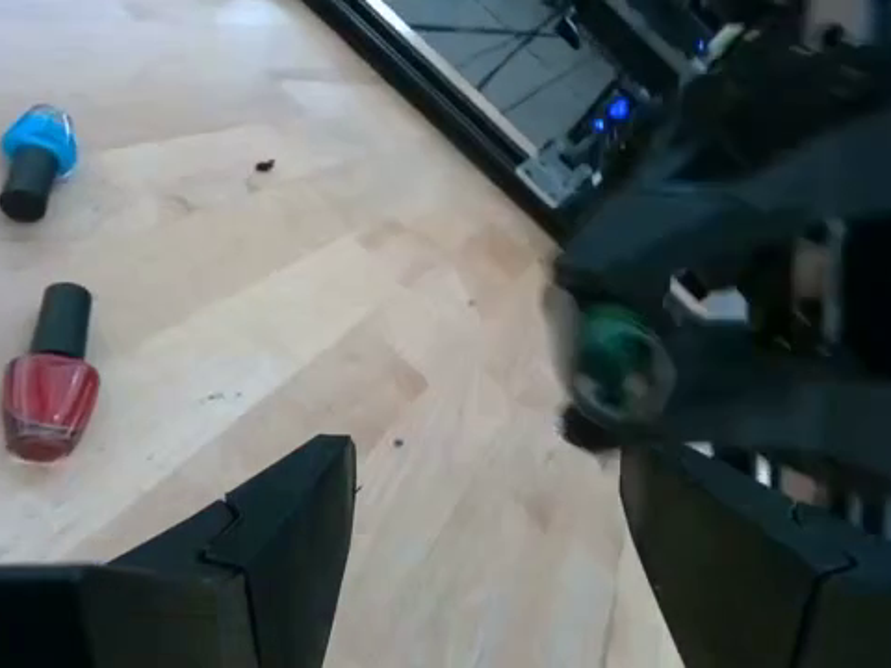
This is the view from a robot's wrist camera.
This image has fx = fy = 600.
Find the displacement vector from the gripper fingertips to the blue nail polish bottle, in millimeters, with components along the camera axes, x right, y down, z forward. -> [-166, -96, 128]
